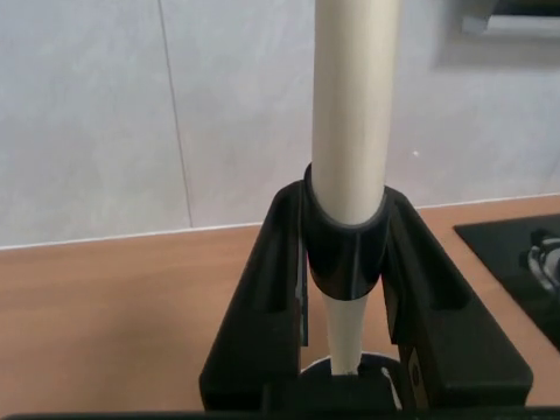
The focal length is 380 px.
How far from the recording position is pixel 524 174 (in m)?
0.64

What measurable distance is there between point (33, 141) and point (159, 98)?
16.2 centimetres

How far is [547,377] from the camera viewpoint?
0.38m

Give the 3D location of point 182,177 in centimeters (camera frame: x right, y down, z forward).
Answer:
(-13.2, -4.4, 53.2)

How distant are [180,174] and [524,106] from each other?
0.53m

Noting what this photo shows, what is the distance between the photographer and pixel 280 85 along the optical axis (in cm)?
47.0

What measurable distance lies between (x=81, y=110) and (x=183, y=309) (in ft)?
0.87

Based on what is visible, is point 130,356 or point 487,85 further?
point 487,85

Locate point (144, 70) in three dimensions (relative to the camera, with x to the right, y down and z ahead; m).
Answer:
(-0.154, -0.160, 0.445)

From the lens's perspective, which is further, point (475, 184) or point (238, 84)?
point (475, 184)

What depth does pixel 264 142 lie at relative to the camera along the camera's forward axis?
51.5cm

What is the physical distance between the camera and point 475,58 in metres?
0.49

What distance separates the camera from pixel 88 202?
0.53 meters

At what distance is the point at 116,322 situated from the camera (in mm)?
440

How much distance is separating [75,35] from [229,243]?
0.30 meters

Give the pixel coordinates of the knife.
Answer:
(356, 105)

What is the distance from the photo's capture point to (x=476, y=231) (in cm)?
55.9

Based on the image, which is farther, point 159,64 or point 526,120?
point 526,120
